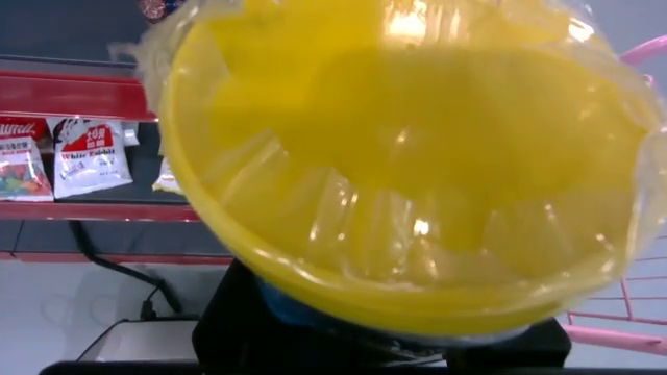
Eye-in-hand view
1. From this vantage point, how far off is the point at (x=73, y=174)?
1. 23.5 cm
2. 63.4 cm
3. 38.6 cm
2. 63.4 cm
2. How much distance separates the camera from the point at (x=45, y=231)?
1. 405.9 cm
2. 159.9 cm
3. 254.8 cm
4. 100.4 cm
4. 100.4 cm
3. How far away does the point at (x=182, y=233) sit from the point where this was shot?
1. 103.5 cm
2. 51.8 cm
1. 103.5 cm
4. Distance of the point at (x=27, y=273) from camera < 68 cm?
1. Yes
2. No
2. No
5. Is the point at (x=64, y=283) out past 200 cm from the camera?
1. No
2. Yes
1. No
